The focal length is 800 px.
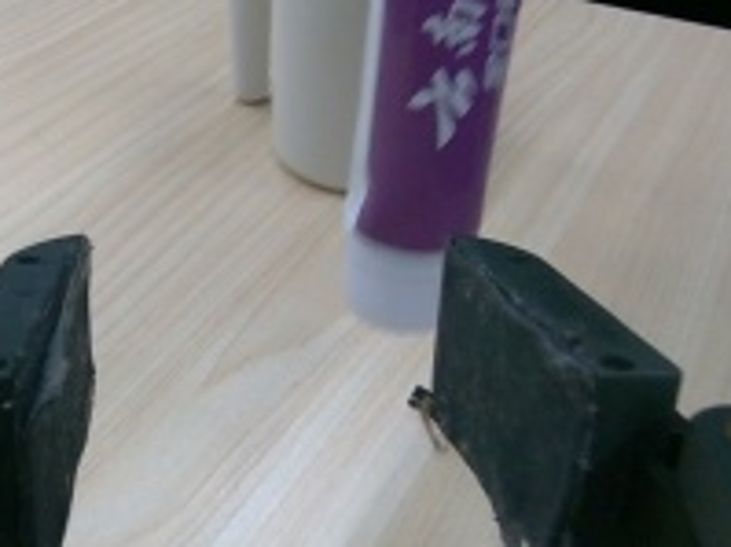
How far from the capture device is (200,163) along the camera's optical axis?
345 mm

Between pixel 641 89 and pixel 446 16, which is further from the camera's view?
pixel 641 89

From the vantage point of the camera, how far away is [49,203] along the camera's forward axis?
1.026 feet

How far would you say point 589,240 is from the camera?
0.327 meters

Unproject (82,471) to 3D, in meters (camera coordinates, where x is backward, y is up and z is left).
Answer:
(-0.223, -0.058, 0.082)

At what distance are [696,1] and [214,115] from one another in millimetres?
663

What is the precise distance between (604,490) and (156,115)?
1.083 ft

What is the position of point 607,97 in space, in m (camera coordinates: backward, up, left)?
(-0.414, 0.086, -0.114)

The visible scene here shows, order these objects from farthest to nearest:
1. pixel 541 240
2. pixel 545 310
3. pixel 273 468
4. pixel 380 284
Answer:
1. pixel 541 240
2. pixel 273 468
3. pixel 380 284
4. pixel 545 310

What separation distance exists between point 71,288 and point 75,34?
1.285 ft

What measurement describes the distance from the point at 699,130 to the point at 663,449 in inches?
13.70

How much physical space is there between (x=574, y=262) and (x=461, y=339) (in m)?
0.223

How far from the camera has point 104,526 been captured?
8.31 inches

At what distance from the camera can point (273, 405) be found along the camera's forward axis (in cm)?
24.9

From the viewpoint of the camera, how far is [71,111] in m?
0.368

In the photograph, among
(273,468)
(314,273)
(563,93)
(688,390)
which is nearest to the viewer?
(273,468)

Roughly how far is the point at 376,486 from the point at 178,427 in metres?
0.061

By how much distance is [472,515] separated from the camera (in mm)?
230

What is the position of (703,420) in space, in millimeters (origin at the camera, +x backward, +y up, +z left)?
(-75, -12, -28)

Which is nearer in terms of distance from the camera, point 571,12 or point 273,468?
point 273,468

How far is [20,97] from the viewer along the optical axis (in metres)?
0.376

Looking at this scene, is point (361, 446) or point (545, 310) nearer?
point (545, 310)

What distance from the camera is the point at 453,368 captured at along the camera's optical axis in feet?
0.349
